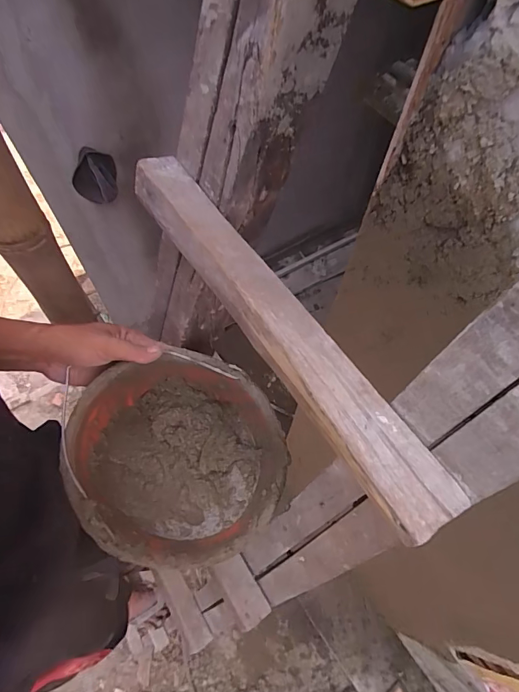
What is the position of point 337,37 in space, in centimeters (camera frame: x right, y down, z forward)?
(5.8, -22.7, 29.4)

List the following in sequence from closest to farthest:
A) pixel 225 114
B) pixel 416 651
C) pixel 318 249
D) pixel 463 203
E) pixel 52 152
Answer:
pixel 225 114 < pixel 463 203 < pixel 52 152 < pixel 416 651 < pixel 318 249

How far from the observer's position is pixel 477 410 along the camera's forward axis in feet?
0.79

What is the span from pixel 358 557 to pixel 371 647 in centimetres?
195.2

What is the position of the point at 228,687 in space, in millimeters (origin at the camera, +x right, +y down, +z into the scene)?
(-142, 1552, 1899)

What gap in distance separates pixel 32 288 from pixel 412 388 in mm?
466

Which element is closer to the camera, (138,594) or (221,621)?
(138,594)

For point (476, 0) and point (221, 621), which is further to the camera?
point (221, 621)

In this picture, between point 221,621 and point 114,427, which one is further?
point 221,621

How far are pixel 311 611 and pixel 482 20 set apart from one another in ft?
7.23

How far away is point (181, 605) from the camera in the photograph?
0.80m

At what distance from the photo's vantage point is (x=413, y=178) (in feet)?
1.71

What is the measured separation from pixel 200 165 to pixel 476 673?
1.64m

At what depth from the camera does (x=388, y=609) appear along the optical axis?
5.758 ft

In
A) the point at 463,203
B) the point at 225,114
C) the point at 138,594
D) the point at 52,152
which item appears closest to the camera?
the point at 225,114

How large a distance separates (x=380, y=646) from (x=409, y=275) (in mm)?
1964

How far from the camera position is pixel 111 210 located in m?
1.76

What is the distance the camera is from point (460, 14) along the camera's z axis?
39.2 centimetres

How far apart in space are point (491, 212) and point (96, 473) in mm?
548

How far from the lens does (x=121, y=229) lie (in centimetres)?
184.4

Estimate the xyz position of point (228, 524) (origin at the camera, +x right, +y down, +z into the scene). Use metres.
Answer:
(-0.037, 0.212, 0.490)

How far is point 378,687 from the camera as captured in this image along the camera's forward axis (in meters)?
1.84

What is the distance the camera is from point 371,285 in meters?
0.69
